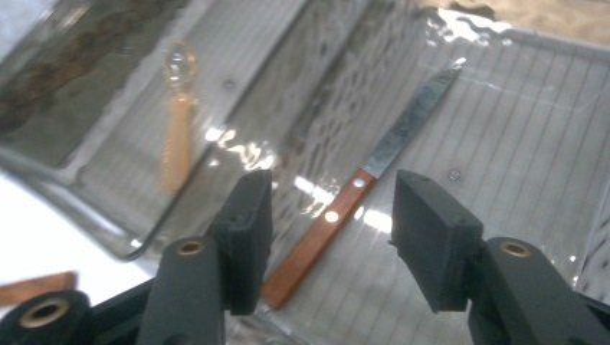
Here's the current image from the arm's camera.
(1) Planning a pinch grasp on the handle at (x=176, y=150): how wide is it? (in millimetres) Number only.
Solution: 17
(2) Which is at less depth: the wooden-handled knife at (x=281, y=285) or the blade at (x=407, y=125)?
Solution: wooden-handled knife
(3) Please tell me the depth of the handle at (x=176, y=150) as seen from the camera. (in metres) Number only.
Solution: 0.23
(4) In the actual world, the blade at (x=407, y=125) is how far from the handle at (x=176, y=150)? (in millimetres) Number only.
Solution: 166
